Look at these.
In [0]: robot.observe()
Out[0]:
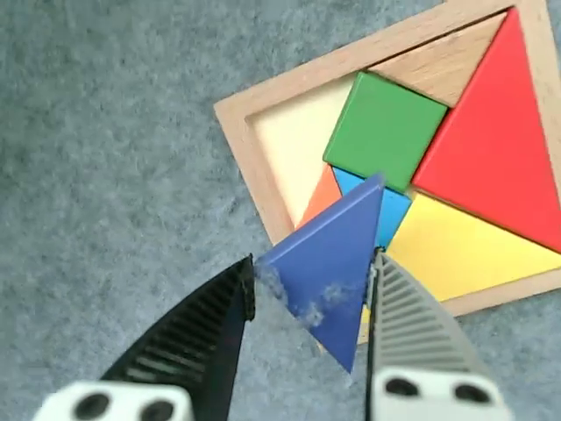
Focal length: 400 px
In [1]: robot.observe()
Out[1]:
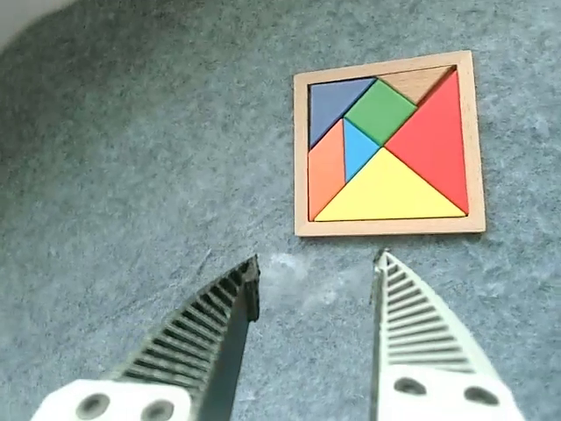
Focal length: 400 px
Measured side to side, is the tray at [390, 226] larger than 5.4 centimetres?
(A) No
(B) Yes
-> (B) Yes
